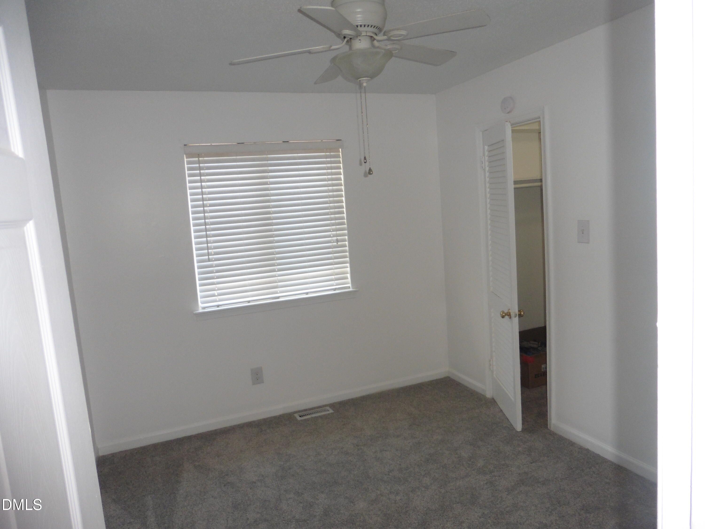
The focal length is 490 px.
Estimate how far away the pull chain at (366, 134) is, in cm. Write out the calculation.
Opposite edges: (361, 87), (369, 175)
Real span ≈ 37.6 cm
Span in the image = √((369 - 361)² + (175 - 87)²) = 88 px
Depth = focal length × real span / span in the image = 490 × 37.6 / 88 = 209.4 cm
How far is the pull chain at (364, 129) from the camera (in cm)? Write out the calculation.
Opposite edges: (363, 84), (366, 174)
Real span ≈ 37.8 cm
Span in the image = √((366 - 363)² + (174 - 84)²) = 90 px
Depth = focal length × real span / span in the image = 490 × 37.8 / 90 = 205.8 cm
